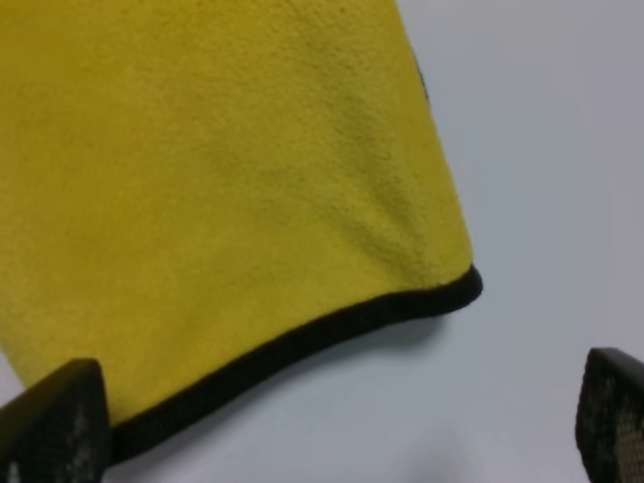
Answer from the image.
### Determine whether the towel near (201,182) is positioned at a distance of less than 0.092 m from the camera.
no

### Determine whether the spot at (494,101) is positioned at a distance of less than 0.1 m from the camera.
no

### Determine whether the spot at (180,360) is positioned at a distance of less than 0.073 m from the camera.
no

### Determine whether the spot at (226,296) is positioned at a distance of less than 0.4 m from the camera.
yes

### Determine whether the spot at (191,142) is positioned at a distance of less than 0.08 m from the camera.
no

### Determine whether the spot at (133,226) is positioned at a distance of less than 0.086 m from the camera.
no

